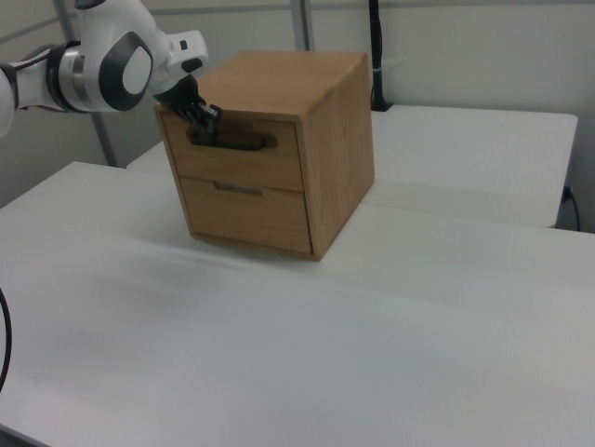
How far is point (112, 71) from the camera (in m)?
0.778
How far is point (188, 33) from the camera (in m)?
0.918
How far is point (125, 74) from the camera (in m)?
0.788
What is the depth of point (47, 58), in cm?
81.5
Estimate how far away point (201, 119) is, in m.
1.028
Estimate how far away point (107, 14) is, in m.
0.779
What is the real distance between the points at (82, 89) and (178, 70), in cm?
16.6
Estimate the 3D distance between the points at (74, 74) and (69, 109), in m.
0.071
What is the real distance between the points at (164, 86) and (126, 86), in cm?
12.0
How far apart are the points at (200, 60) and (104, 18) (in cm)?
16.6
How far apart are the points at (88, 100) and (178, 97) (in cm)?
17.8
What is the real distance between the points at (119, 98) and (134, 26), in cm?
10.9
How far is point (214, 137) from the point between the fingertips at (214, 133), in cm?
1.2
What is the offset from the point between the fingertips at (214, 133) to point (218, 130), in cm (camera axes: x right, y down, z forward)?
0.9, -0.3, -1.6
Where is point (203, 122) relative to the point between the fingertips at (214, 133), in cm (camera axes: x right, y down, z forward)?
-1.2, -1.1, -6.0
